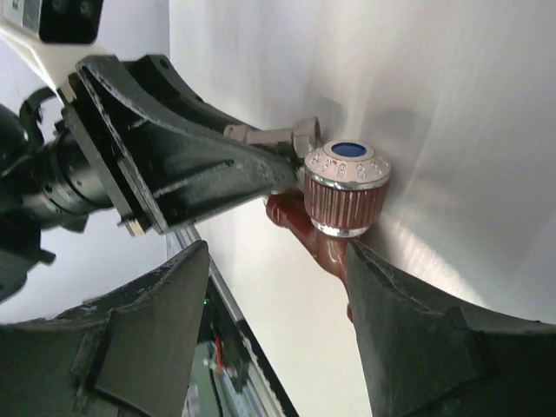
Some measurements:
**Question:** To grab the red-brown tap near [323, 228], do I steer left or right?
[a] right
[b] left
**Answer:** [a]

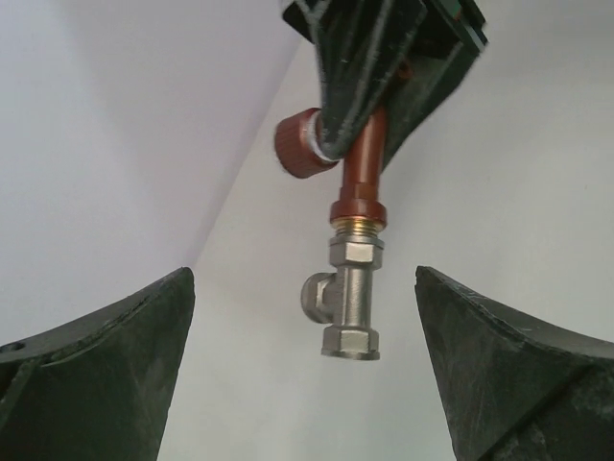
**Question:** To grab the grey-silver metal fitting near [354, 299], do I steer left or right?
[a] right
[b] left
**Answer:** [a]

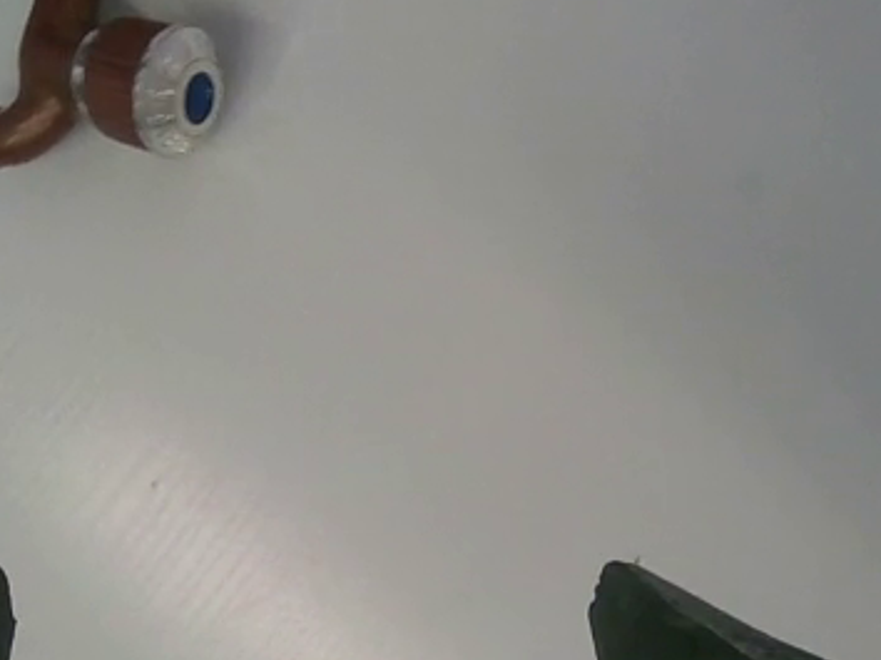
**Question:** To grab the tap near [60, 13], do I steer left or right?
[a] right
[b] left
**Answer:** [b]

